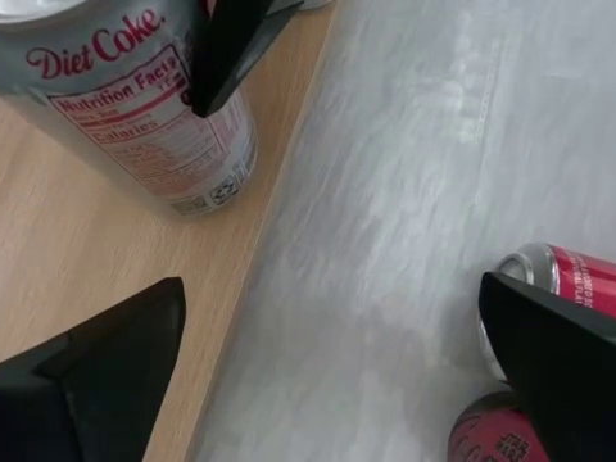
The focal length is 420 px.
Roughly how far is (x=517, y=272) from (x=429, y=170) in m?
0.074

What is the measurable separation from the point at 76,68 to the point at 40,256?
5.73 inches

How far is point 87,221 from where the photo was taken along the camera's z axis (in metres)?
0.199

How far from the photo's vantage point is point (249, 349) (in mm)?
227

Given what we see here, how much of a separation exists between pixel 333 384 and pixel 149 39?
0.615 feet

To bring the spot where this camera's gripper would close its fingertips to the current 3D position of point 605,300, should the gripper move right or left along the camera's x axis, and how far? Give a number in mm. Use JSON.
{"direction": "right", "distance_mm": 109}

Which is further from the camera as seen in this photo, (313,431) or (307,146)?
(307,146)

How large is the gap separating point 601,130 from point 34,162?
31.2 cm

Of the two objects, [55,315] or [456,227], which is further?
[456,227]

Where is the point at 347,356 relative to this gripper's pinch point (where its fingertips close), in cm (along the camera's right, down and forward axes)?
(1.5, 4.8, 11.5)

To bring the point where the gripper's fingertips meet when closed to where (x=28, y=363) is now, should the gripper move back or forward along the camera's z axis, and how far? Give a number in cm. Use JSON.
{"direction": "back", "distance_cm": 4.8}

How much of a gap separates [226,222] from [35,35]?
125 mm

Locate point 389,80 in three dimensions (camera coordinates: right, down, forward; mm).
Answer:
(50, -92, 257)

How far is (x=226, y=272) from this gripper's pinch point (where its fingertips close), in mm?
94

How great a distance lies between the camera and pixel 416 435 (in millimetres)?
215

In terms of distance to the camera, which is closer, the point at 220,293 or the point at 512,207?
the point at 220,293

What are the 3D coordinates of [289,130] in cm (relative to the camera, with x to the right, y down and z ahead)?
(-0.9, -4.9, 20.5)

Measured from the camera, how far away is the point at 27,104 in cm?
9.1

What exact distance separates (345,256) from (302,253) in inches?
0.96

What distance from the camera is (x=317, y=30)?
0.703ft

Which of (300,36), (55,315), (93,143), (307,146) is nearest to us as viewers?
(93,143)

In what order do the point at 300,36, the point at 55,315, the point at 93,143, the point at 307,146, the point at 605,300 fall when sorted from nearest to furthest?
the point at 93,143 < the point at 605,300 < the point at 55,315 < the point at 300,36 < the point at 307,146

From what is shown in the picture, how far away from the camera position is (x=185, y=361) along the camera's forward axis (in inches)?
7.26

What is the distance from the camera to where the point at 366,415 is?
0.716 ft

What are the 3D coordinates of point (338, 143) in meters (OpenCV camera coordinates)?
(0.018, -0.052, 0.250)

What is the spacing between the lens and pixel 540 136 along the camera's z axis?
0.246 meters

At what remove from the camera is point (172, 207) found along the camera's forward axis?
0.566 feet
